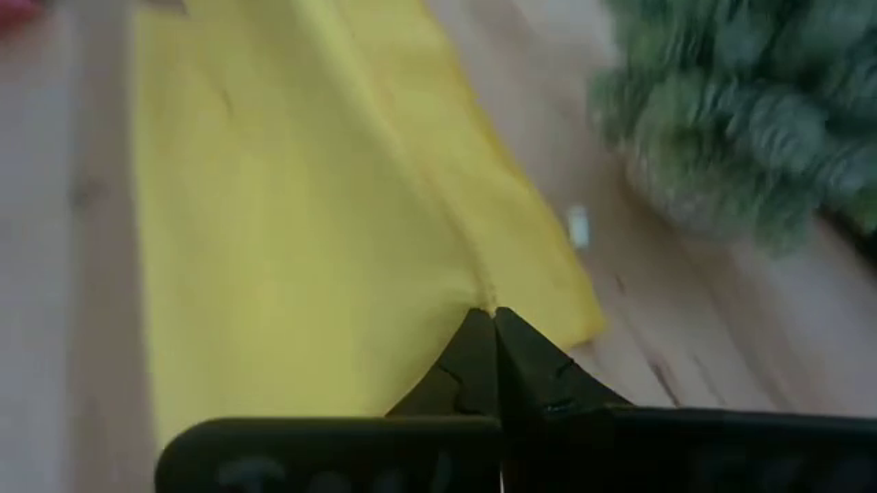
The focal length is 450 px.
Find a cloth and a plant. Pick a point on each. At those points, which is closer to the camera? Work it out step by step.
Cloth: pixel (276, 341), depth ≈ 20.4 cm
Plant: pixel (735, 97), depth ≈ 15.5 cm
Comparison: 15.5 < 20.4
Closer to the camera: plant
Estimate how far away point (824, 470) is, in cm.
3.6
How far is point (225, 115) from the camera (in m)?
0.26
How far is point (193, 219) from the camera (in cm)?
22.9
